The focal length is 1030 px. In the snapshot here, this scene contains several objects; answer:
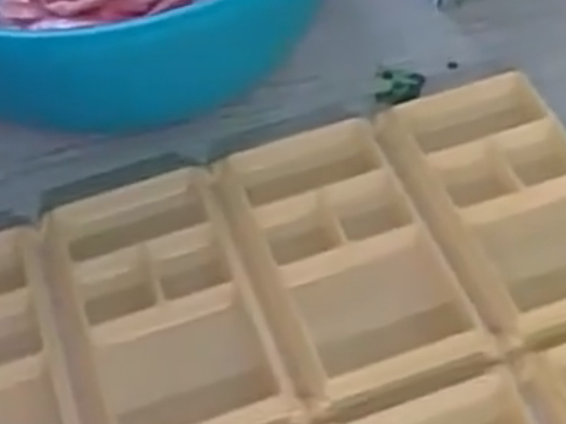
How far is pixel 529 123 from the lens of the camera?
1.610 feet

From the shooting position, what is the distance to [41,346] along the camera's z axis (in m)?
0.43

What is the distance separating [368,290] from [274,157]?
8.4 centimetres

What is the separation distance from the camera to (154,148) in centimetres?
49.9

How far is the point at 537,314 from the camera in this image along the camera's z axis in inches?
16.80

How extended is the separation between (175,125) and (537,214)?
17.8 cm

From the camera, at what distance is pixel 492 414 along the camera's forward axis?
1.329 feet

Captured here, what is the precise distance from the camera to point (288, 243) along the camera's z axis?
463 mm

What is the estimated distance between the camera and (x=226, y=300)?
1.437 ft

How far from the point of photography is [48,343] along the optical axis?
0.42 meters

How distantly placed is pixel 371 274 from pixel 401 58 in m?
0.14

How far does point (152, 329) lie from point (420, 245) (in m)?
0.12

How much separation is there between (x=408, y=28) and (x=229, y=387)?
0.23 m

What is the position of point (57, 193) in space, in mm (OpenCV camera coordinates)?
(-107, -9, 482)

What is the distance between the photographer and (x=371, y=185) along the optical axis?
1.557 ft

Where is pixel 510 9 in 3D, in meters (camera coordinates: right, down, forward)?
(0.122, -0.110, 0.555)

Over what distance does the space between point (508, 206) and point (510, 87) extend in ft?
0.23

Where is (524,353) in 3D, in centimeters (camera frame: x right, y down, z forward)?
(9.6, 5.6, 41.9)
